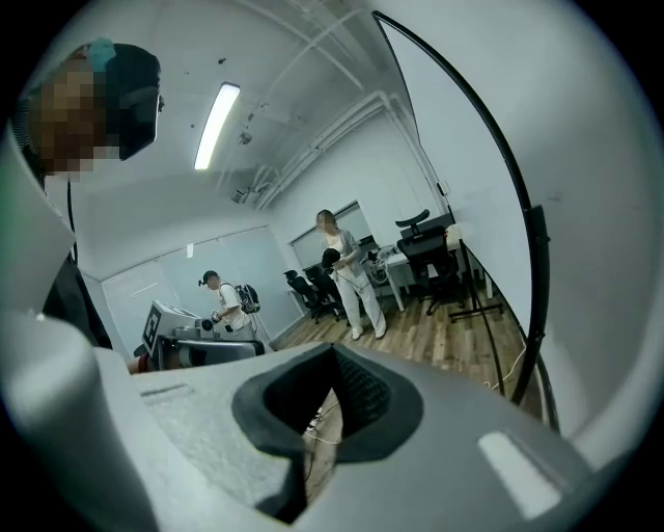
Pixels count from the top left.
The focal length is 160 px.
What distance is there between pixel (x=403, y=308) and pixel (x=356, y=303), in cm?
84.7 cm

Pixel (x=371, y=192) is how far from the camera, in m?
2.701 m

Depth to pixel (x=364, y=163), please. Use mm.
2541 mm

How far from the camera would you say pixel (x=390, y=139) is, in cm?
214.4 cm

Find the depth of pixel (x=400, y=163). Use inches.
88.1 in

